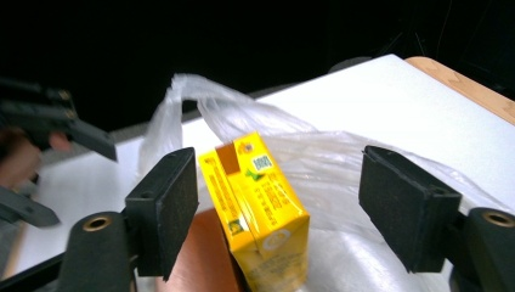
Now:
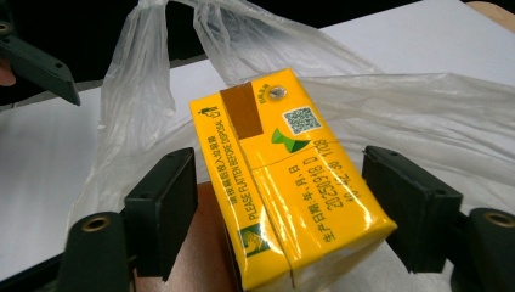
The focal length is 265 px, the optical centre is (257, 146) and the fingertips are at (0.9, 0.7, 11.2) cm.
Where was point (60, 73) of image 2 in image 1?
[109, 141]
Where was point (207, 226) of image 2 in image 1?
[213, 244]
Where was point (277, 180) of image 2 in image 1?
[247, 196]
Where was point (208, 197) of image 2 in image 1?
[210, 219]
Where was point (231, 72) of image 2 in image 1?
[223, 133]
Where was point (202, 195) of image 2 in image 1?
[208, 218]
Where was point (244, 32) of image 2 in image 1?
[229, 109]
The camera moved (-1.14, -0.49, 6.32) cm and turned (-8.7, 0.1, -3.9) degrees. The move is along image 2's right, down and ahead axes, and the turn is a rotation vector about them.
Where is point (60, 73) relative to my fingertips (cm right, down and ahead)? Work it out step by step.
Same point in image 1: (109, 141)
Lens distortion: small
Without the rotation = (109, 141) rotated by (8.7, -0.1, 3.9) degrees = (108, 90)
Disparity in x = 108 - 60 = 48 px
Pixels from centre = 108 - 257 = -149 px
Depth = (focal length * move right - pixels from centre * move ahead) / disparity = (265 * (-1.14) - (-149) * 6.32) / 48 = (-302.1 - (-941.68)) / 48 = 639.58 / 48 = 13.3 cm
Right of the camera = (x - centre x) * depth / focal length = (60 - 257) * 13.3 / 265 = -9.9 cm
Down from the camera = (y - centre y) * depth / focal length = (73 - 146) * 13.3 / 265 = -3.7 cm
Offset = (right, down, depth) - fingertips = (-9.9, -3.7, 13.3) - (0.9, 0.7, 11.2) = (-10.8, -4.4, 2.1) cm
Between the fingers? no
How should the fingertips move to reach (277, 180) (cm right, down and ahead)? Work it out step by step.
Same point in image 1: (247, 196)
Lens distortion: small
Without the rotation = (247, 196) rotated by (8.7, -0.1, 3.9) degrees = (245, 154)
Disparity in x = 245 - 277 = -32 px
Pixels from centre = 245 - 257 = -12 px
Depth = (focal length * move right - pixels from centre * move ahead) / disparity = (265 * (-1.14) - (-12) * 6.32) / (-32) = (-302.1 - (-75.84)) / (-32) = -226.26 / (-32) = 7.1 cm
Right of the camera = (x - centre x) * depth / focal length = (277 - 257) * 7.1 / 265 = 0.5 cm
Down from the camera = (y - centre y) * depth / focal length = (180 - 146) * 7.1 / 265 = 0.9 cm
Offset = (right, down, depth) - fingertips = (0.5, 0.9, 7.1) - (0.9, 0.7, 11.2) = (-0.4, 0.2, -4.1) cm
Between the fingers? maybe
